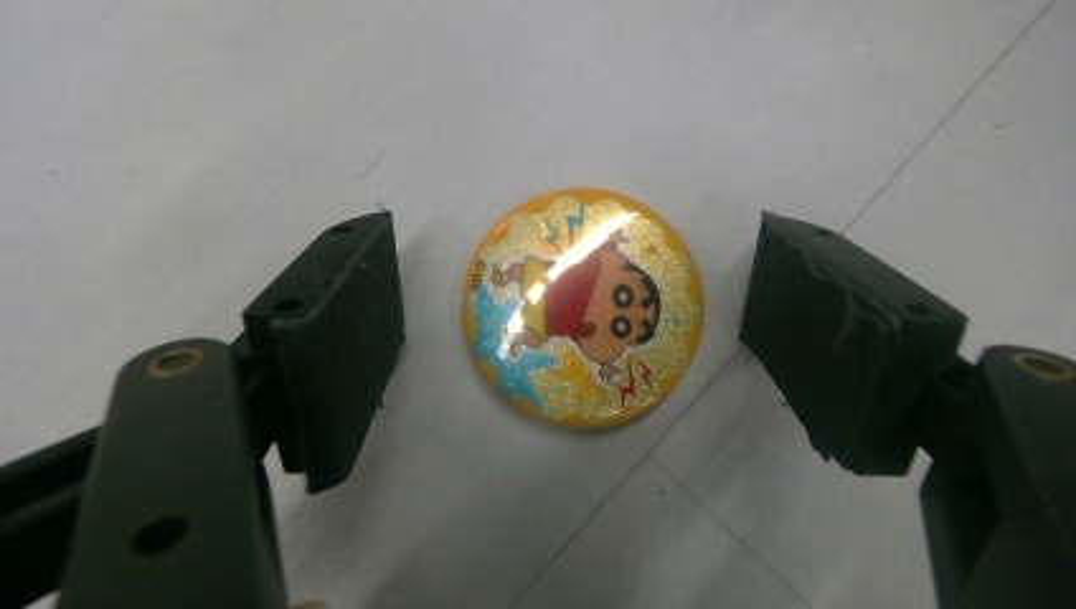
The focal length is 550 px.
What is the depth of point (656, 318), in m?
0.098
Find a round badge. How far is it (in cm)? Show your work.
Location: (579, 285)
Edge pixels: (492, 229), (673, 384)
Span in the image = sqrt((673 - 492)**2 + (384 - 229)**2) = 238 px
True span ~ 4.3 cm
Depth = focal length * true span / span in the image = 550 * 4.3 / 238 = 9.9 cm
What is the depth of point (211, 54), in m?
0.111
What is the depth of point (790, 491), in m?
0.100
